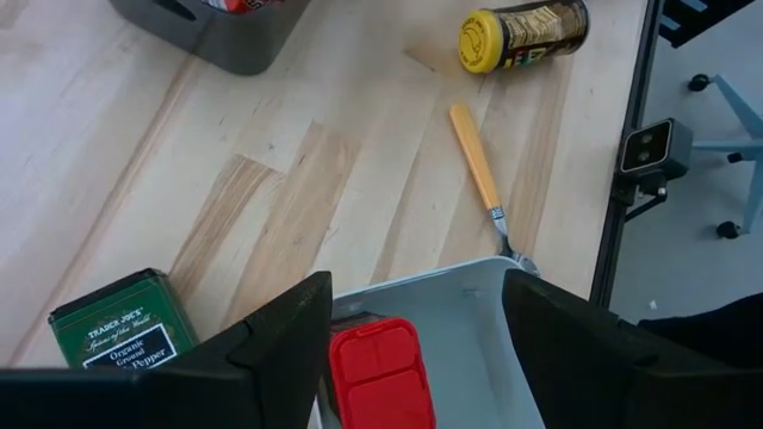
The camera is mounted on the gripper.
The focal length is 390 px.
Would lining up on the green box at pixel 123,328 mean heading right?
no
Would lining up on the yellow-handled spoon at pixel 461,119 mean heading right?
yes
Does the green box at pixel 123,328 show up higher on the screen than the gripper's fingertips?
No.
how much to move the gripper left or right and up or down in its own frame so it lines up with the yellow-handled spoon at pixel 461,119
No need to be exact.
The gripper should go 0.05 m right and 0.02 m up.
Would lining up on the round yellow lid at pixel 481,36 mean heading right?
yes
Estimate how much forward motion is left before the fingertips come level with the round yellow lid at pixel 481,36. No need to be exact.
0.25 m.
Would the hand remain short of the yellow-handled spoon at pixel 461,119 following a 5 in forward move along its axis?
yes
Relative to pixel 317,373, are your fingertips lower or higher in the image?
In the image, the fingertips appear higher than pixel 317,373.
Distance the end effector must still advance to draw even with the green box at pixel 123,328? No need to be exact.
0.09 m along the approach axis.
